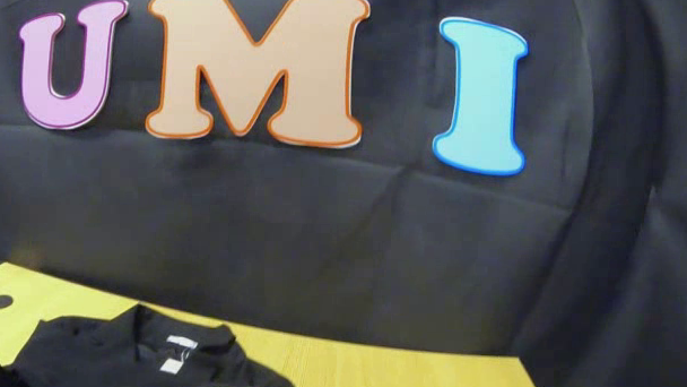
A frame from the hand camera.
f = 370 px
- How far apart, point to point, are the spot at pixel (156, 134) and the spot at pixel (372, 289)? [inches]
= 18.7
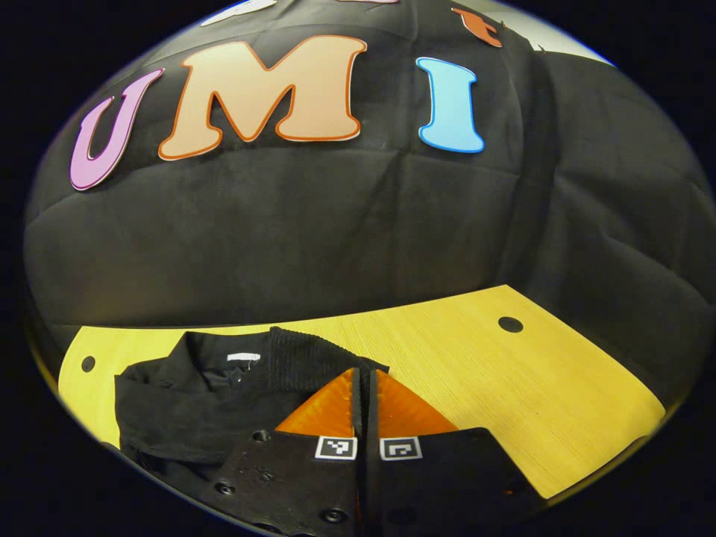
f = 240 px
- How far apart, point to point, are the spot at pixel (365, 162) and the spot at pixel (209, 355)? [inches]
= 16.2
